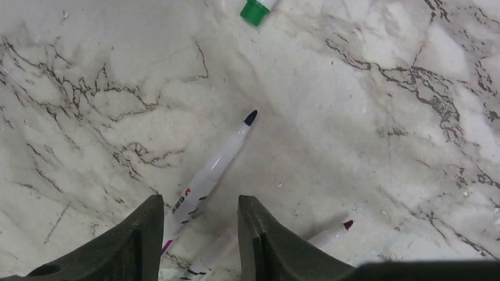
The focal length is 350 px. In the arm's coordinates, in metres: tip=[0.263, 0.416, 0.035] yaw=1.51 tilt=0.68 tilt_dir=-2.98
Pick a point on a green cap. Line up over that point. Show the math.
Green cap: pixel (254, 12)
Spot straight below the gripper: (207, 190)
Offset right in the picture: about 0.020 m
Offset up in the picture: about 0.075 m
Picture right, in the arm's axes = (cos(yaw), sin(yaw)) = (cos(1.51), sin(1.51)) = (0.061, 0.998)
Picture up, in the arm's axes = (-sin(yaw), cos(yaw)) = (-0.998, 0.061)
Move = offset right * picture right + offset up * picture up = 0.020 * (0.061, 0.998) + 0.075 * (-0.998, 0.061) = (-0.074, 0.025) m
Goal = tip + move = (0.263, 0.416) + (-0.074, 0.025) = (0.189, 0.441) m
Length of the move = sqrt((-0.074)^2 + 0.025^2) = 0.078 m
Lined up before moving (within 0.02 m)? 0.078 >= 0.02, so no
